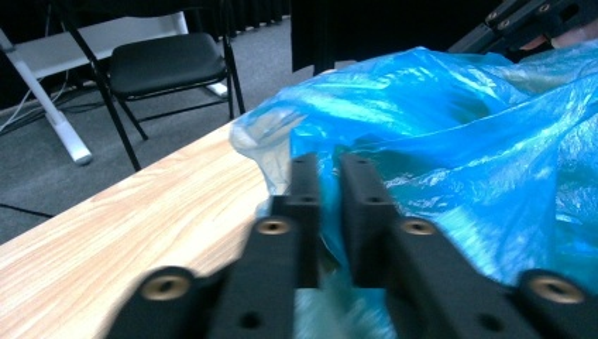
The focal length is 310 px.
**Question:** Is pixel (43, 322) less than 600 millimetres away from where the picture was taken?
**Answer:** Yep

**Question:** Okay, pixel (168, 204) versus pixel (7, 188): which one's closer to the camera?
**Answer:** Pixel (168, 204)

**Question:** Okay, how far behind pixel (205, 55) does pixel (33, 126) sit?
**Answer:** 479 millimetres

**Question:** Camera distance of pixel (200, 50)?
**Answer:** 1128 millimetres

**Question:** What's the distance from my viewpoint to pixel (232, 108)?
**Answer:** 1505 millimetres

